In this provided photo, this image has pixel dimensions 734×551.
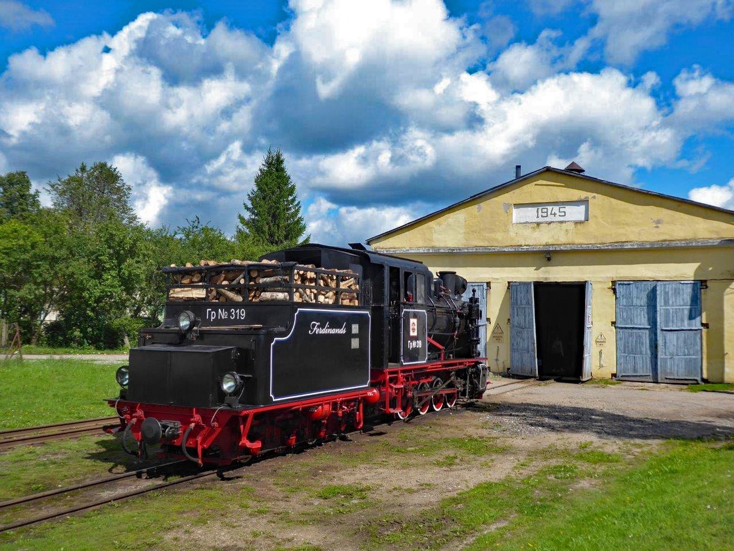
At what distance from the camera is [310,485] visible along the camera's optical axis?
24.7ft

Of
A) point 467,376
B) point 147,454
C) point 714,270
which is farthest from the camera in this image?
point 714,270

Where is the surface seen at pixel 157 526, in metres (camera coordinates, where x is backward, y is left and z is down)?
(-5.95, 2.04, 2.44)

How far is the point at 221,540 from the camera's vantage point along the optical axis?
5.70 m

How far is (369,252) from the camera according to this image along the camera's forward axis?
10547mm

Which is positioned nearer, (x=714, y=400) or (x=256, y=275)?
(x=256, y=275)

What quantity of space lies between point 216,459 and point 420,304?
504 cm

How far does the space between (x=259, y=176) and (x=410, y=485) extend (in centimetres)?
4494

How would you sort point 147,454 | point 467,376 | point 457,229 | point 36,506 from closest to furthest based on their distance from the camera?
point 36,506 < point 147,454 < point 467,376 < point 457,229

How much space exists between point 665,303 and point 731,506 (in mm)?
14878

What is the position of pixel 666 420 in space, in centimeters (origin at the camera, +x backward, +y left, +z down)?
(-1274, -623, 301)

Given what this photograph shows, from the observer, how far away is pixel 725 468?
794 cm

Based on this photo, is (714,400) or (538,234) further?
(538,234)

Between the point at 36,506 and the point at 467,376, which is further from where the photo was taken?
the point at 467,376

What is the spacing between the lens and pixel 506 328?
21.8 m

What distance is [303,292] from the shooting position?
8242 mm

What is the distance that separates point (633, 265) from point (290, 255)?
46.4 feet

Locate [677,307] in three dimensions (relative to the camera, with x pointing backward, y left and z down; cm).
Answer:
(-1936, -982, 101)

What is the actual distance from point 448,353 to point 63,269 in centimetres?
2114

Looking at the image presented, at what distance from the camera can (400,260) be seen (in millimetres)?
11492

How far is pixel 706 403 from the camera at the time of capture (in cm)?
1539

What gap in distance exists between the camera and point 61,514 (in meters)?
6.25

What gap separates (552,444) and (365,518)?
491 centimetres
